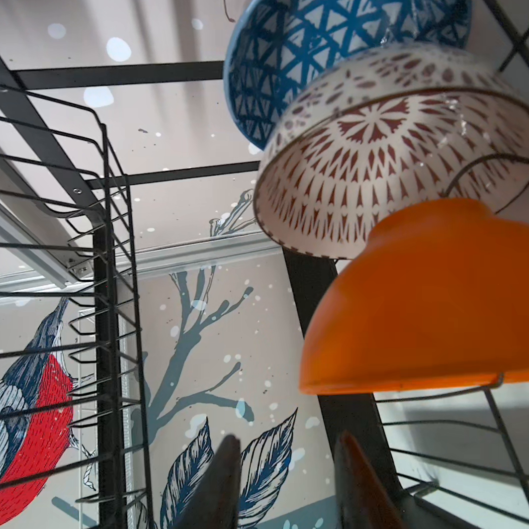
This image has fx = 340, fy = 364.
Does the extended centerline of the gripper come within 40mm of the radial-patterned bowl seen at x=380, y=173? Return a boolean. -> False
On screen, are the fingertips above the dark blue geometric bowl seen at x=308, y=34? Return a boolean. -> False
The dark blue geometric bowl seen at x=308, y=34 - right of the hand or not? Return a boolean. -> True
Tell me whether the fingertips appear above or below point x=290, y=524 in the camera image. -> Above
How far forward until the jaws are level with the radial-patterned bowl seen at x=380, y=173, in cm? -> 12.1cm
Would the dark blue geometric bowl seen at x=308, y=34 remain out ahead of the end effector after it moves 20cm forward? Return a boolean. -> False
